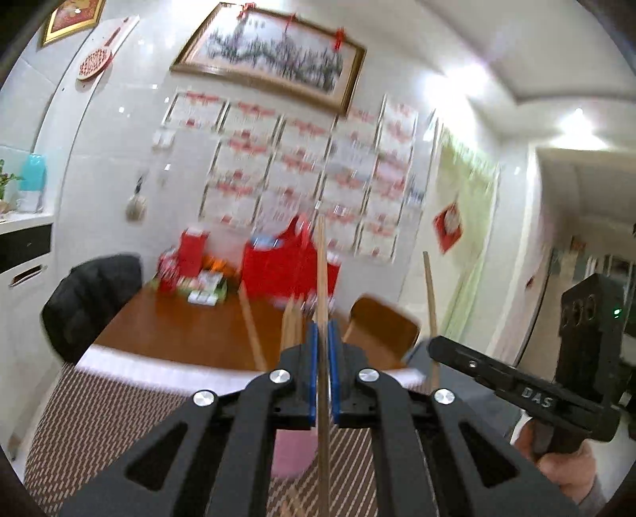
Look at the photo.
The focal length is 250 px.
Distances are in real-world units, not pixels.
Measure how far pixel (224, 211) and pixel (433, 230) are from each other.
Roughly 1.440m.
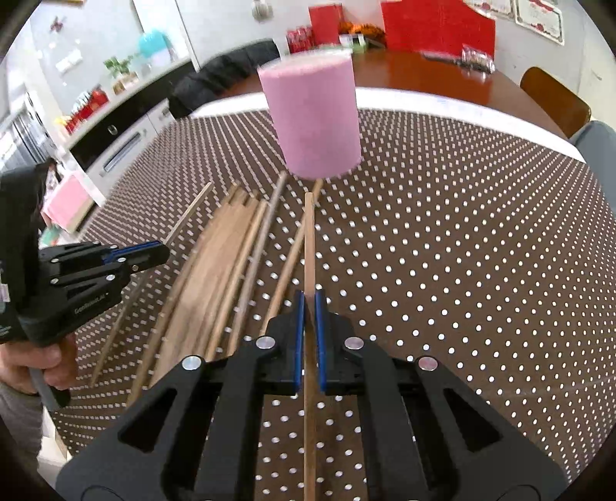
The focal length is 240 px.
Measure how far pixel (427, 277) and pixel (365, 285) are from each other.
Roughly 0.044m.
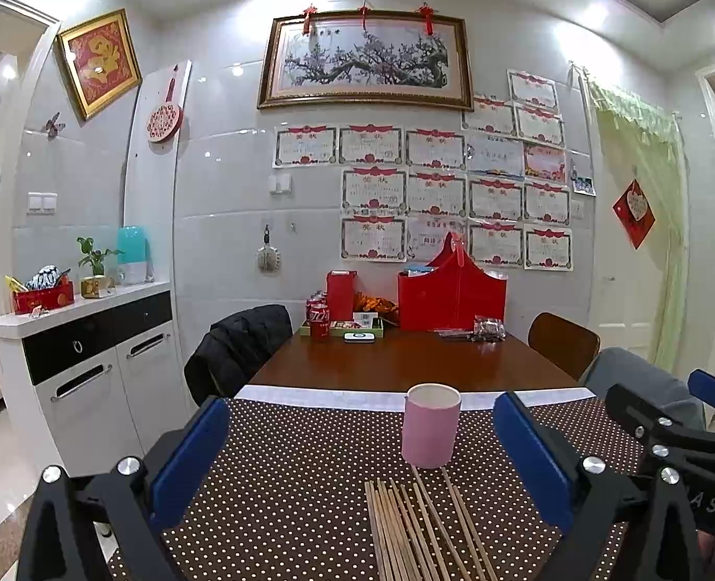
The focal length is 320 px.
Measure how far pixel (304, 324) and pixel (527, 378) are from each other.
Roughly 0.780m.
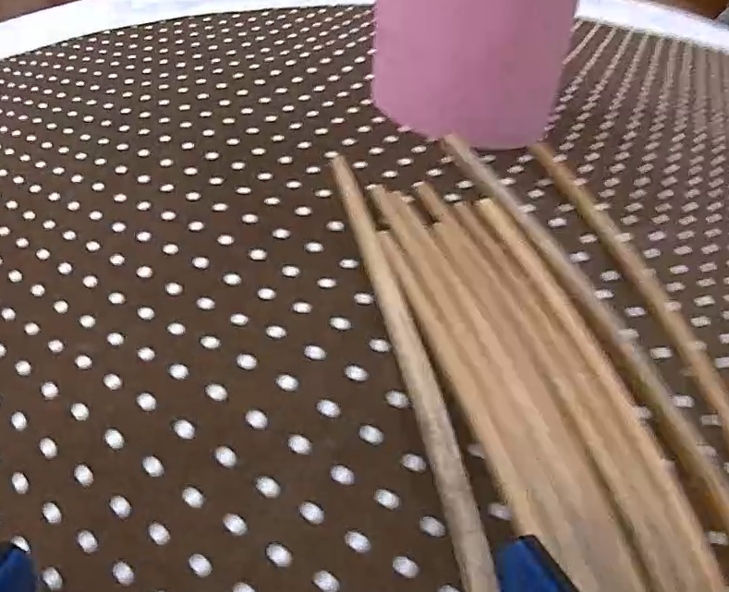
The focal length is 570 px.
Measure how far pixel (115, 151) and pixel (446, 252) are from each other.
Roughly 0.128m.
